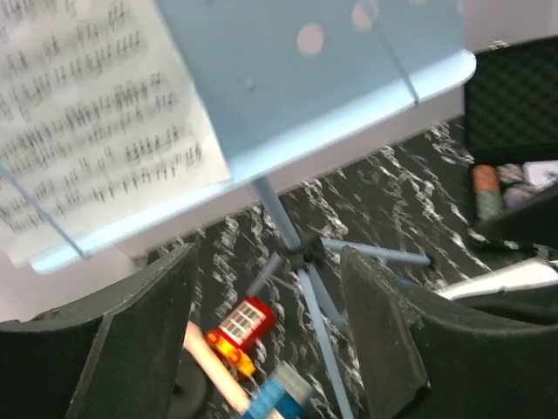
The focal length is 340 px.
Distance of the light-blue music stand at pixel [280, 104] from the lens?
(A) 169 mm (B) 426 mm (C) 268 mm

C

lateral offset of the light-blue music stand from the gripper fingers?

Right by 7 mm

